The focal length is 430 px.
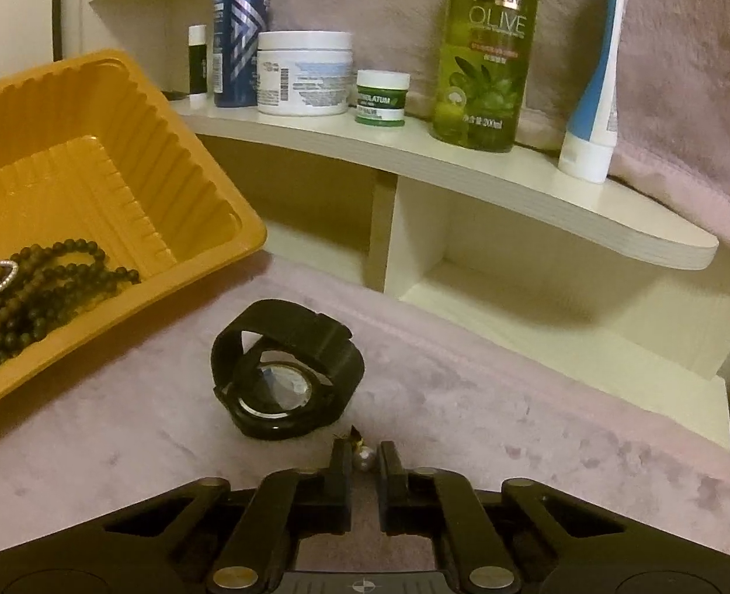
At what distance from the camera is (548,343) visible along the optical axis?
25.0cm

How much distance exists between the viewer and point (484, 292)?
0.946 ft

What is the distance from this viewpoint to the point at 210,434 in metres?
0.167

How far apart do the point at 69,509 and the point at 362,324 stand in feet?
0.559

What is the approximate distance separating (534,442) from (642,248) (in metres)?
0.098

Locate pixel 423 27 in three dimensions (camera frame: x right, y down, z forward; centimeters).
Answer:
(3.6, -17.2, 23.8)

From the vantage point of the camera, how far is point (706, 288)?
214 millimetres

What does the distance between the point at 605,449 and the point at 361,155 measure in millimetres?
188

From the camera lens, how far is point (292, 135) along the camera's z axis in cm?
23.6

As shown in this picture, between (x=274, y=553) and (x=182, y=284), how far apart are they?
0.570ft

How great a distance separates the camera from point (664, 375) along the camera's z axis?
23.2cm

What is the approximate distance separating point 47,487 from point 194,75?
1.077ft

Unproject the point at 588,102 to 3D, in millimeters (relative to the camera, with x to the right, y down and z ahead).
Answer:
(110, -100, 182)

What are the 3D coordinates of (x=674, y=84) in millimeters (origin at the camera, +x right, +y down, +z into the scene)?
(165, -120, 170)

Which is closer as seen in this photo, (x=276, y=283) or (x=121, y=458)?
(x=121, y=458)

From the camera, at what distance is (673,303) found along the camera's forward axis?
9.14 inches

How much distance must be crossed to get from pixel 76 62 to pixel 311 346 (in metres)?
0.282

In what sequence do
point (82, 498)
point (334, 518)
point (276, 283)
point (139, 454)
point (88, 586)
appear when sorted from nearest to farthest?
1. point (88, 586)
2. point (334, 518)
3. point (82, 498)
4. point (139, 454)
5. point (276, 283)

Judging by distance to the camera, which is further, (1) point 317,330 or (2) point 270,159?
(2) point 270,159

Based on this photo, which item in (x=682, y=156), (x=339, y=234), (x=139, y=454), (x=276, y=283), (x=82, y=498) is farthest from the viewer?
(x=339, y=234)

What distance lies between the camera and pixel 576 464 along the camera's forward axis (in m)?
0.166

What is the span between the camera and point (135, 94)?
0.254m

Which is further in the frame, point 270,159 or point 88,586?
point 270,159
